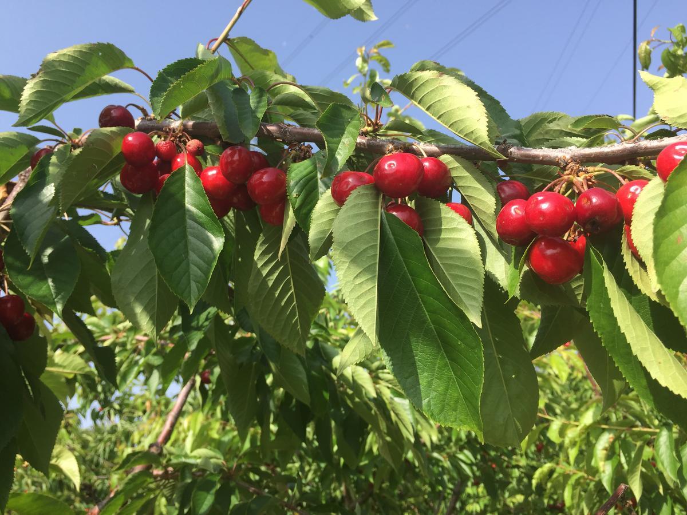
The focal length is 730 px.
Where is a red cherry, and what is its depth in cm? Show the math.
Pixel: (553, 260)
Edges: (530, 246), (578, 272)
Size in the image = √((578 − 530)² + (272 − 246)²) = 55 px
Real size ≈ 2.4 cm
Depth = focal length × real size ÷ size in the image = 730 × 2.4 ÷ 55 = 31.9 cm
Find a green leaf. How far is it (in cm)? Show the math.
Pixel: (425, 332)
Edges: (361, 187), (478, 435)
Size in the image = √((478 − 361)² + (435 − 187)²) = 274 px
Real size ≈ 11.5 cm
Depth = focal length × real size ÷ size in the image = 730 × 11.5 ÷ 274 = 30.6 cm
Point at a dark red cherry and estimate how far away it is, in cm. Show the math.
Pixel: (549, 213)
Edges: (525, 209), (574, 218)
Size in the image = √((574 − 525)² + (218 − 209)²) = 50 px
Real size ≈ 2.2 cm
Depth = focal length × real size ÷ size in the image = 730 × 2.2 ÷ 50 = 32.1 cm
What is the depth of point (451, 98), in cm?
37.3
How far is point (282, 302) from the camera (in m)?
0.399
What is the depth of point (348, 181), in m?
0.349
